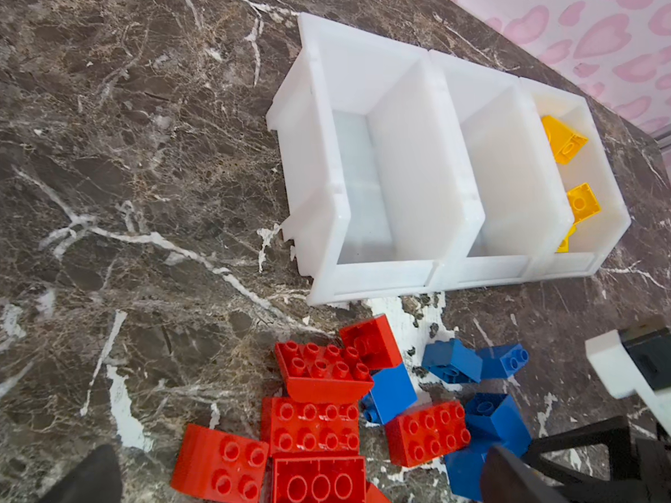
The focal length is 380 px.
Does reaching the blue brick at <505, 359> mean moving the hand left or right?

right

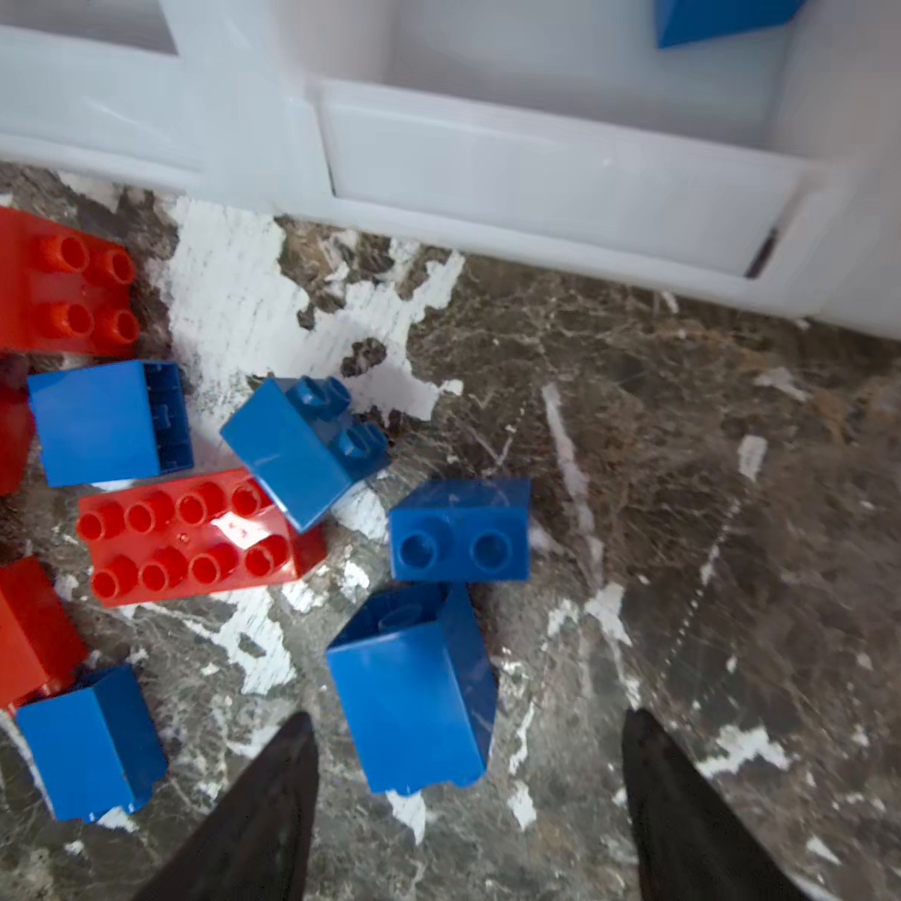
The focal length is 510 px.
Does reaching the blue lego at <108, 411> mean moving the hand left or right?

left

